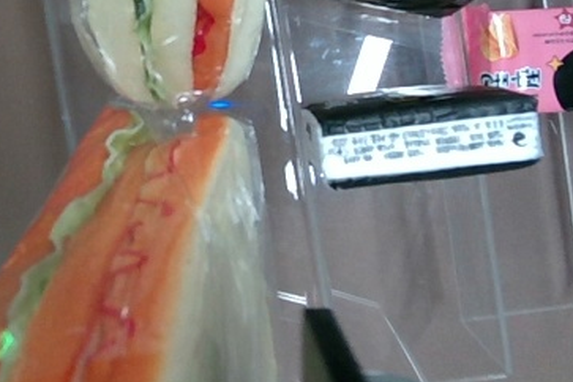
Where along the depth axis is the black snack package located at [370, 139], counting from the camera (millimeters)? Approximately 205mm
